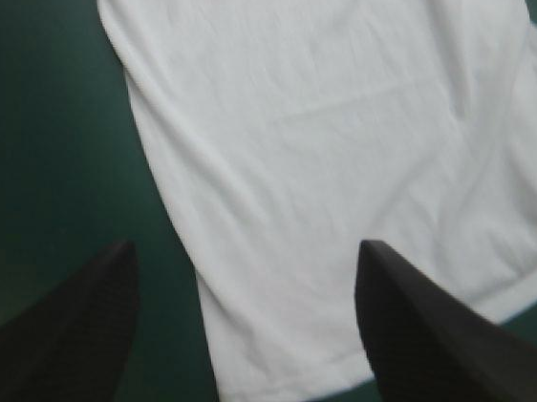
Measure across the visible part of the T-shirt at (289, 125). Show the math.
Actual size ≈ 33.8 cm
Opposite edges: (156, 181), (534, 24)
Size in the image = √((534 − 156)² + (181 − 24)²) = 409 px
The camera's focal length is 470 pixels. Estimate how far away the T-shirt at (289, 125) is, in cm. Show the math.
Depth = focal length × actual size ÷ size in the image = 470 × 33.8 ÷ 409 = 38.8 cm
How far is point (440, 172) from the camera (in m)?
0.37
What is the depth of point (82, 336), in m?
0.08
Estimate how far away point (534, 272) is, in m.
0.36
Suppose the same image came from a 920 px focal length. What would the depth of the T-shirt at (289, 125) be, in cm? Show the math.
Depth = focal length × actual size ÷ size in the image = 920 × 33.8 ÷ 409 = 76.0 cm
